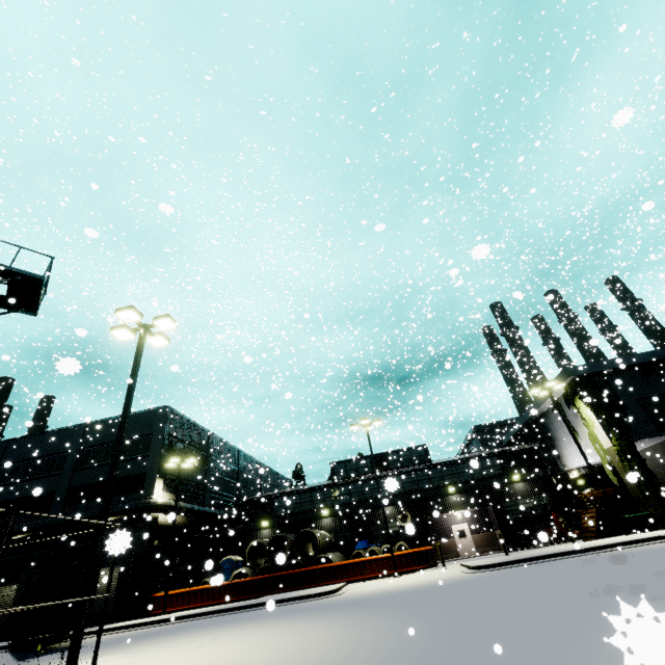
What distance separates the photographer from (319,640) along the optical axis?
25.7 ft

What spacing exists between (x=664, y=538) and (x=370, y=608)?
15.6 metres

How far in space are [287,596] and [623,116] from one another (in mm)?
22406

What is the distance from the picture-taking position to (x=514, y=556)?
19.0m

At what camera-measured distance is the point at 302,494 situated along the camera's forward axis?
33.2 meters

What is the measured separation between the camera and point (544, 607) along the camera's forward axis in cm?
731

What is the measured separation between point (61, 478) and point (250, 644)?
28.8m

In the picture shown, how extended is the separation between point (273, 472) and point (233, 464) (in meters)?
15.9

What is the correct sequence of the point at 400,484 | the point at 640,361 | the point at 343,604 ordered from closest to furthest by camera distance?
the point at 343,604, the point at 640,361, the point at 400,484

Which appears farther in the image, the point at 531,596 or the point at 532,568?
the point at 532,568

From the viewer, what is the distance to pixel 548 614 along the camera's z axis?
6.64 metres

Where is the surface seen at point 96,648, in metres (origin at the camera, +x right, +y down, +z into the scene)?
(-5.68, 7.61, 8.00)

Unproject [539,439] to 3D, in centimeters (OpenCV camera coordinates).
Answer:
(2020, 1038, 3241)

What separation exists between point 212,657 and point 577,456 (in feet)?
99.8

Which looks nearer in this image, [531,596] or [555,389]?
[531,596]

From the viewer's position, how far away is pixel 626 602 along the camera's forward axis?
6.57 m

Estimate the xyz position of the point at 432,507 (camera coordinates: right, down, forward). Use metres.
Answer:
(9.21, 16.08, 30.55)

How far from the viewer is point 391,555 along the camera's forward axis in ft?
71.7

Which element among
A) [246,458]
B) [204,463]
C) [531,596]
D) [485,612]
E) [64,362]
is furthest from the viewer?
[246,458]

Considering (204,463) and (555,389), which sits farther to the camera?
(204,463)

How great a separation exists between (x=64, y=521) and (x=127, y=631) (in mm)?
11804

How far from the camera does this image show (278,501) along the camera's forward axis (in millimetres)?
33312

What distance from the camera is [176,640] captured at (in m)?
11.7
